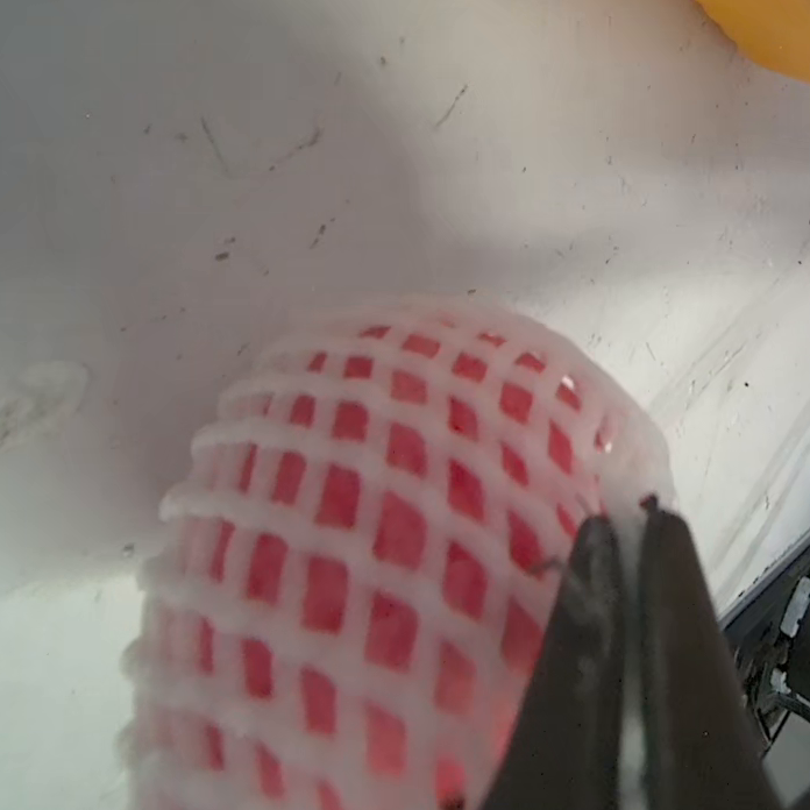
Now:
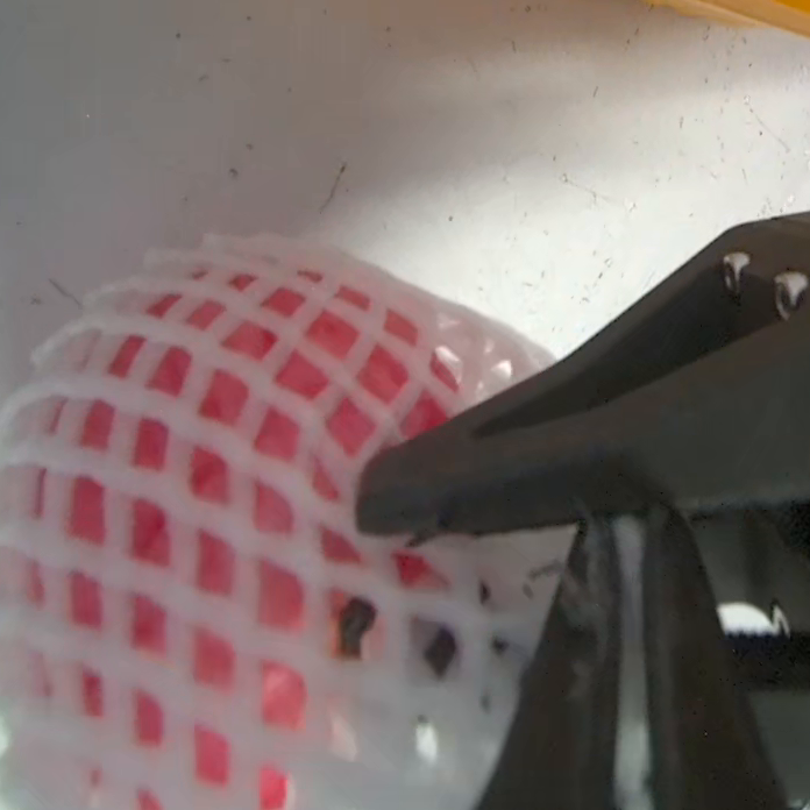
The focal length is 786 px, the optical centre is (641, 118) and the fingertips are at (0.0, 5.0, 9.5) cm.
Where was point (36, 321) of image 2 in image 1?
[179, 163]
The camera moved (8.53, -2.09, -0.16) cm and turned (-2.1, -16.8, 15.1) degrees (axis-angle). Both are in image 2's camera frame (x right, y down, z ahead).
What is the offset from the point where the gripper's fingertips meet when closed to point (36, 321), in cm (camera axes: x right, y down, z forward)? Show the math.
Same point in image 1: (179, 163)
Lens distortion: small
Corrected for the turn = (179, 163) rotated by (2.1, 16.8, -15.1) degrees = (469, 208)
Parallax in x = 469 - 36 = 433 px
Pixels from centre = 469 - 641 = -172 px
Depth = (focal length * move right - pixels from centre * move ahead) / parallax = (786 * 8.53 - (-172) * (-0.16)) / 433 = (6704.58 - 27.52) / 433 = 6677.06 / 433 = 15.4 cm
Right of the camera: about -11.9 cm
Down from the camera: about 3.7 cm
From the fingertips = (right, down, depth) - fingertips = (-11.9, 3.7, 15.4) - (0.0, 5.0, 9.5) = (-11.9, -1.3, 5.9) cm
If I closed now, would that point be between the fingertips? no
